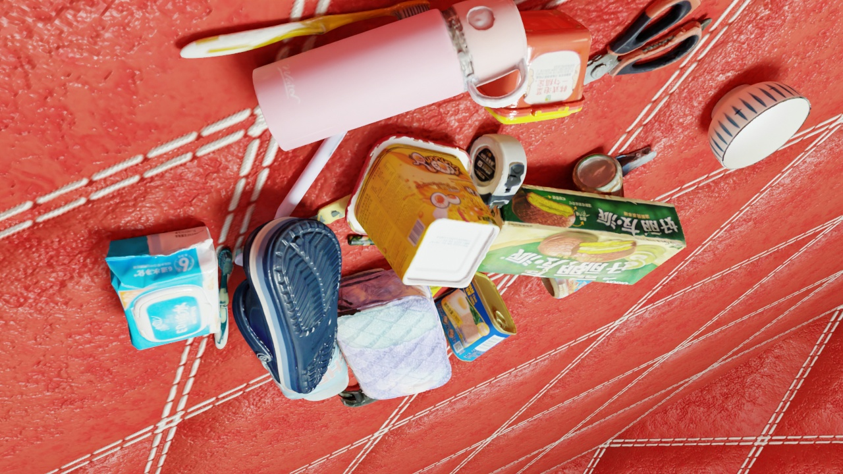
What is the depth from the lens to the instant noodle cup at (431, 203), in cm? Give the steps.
Edges: (346, 219), (495, 219)
Physical span across the line of sight ≈ 14.2 cm
Span in pixels = 495 - 346 = 149 px
Focal length ≈ 600 px
Distance from the camera = focal length · physical span / span in pixels = 600 · 14.2 / 149 = 57.2 cm
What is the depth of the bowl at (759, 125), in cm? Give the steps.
Edges: (711, 114), (809, 113)
Physical span across the line of sight ≈ 12.3 cm
Span in pixels = √((809 - 711)² + (114 - 113)²) = 98 px
Distance from the camera = focal length · physical span / span in pixels = 600 · 12.3 / 98 = 75.3 cm
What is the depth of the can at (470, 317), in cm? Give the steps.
Edges: (455, 289), (492, 347)
Physical span across the line of sight ≈ 9.8 cm
Span in pixels = √((492 - 455)² + (347 - 289)²) = 69 px
Distance from the camera = focal length · physical span / span in pixels = 600 · 9.8 / 69 = 85.2 cm
